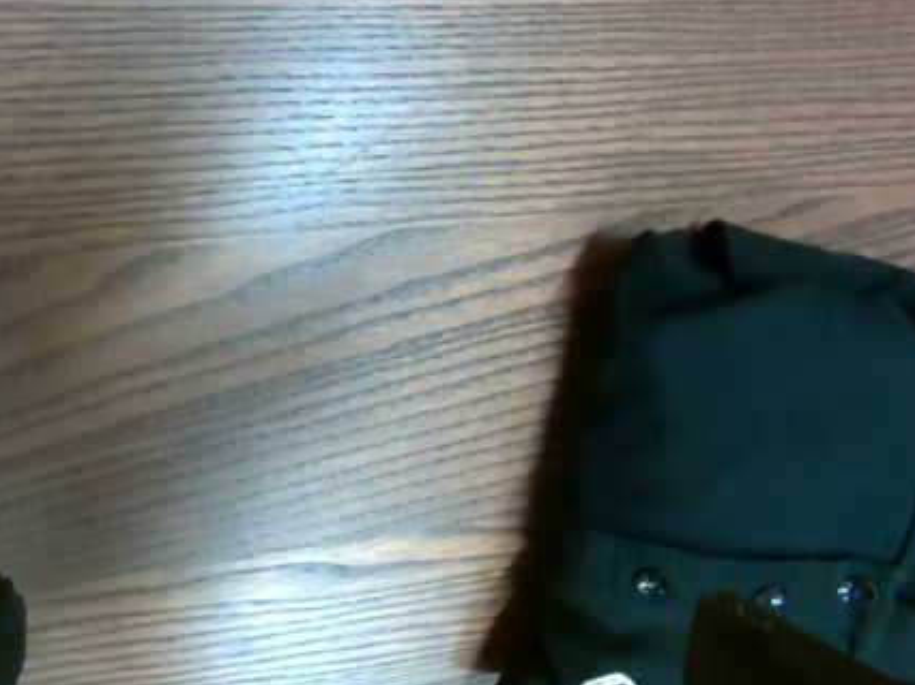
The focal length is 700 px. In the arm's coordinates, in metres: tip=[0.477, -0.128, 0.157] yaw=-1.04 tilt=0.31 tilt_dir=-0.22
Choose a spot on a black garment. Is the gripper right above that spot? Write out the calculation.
Black garment: pixel (808, 417)
Spot straight below the gripper: (258, 361)
Gap right in the image ≈ 0.195 m
Gap up in the image ≈ -0.018 m
Image right, in the arm's axes = (cos(yaw), sin(yaw)) = (cos(-1.04), sin(-1.04)) = (0.506, -0.862)
Image up, in the arm's axes = (-sin(yaw), cos(yaw)) = (0.862, 0.506)
Move = gap right · image right + gap up · image up = 0.195 · (0.506, -0.862) + (-0.018) · (0.862, 0.506) = (0.083, -0.177) m
Goal = tip + move = (0.477, -0.128) + (0.083, -0.177) = (0.560, -0.305) m
Length of the move = √(0.083² + (-0.177)²) = 0.195 m
Lined up (within 0.02 m)? 0.195 ≥ 0.02, so no
